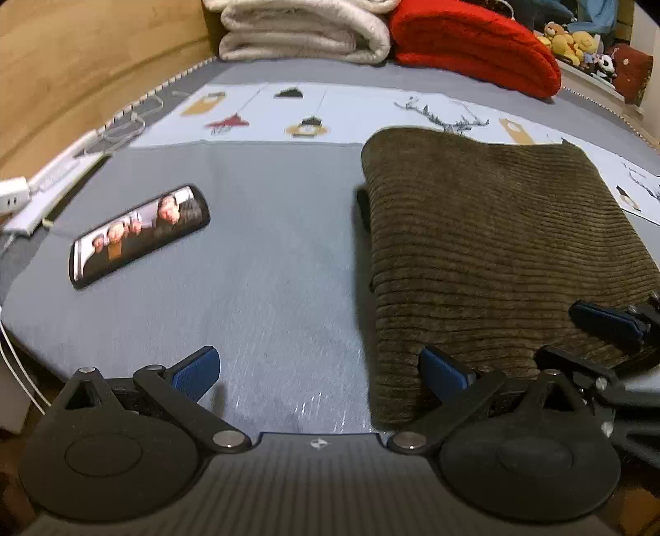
Looking through the camera, the spot at 472,295 is about 17.9cm away.
Along the camera's viewing axis, the spot at 533,119 is 54.2cm out.
The spot at 365,235 has a depth from the camera of 28.0cm.
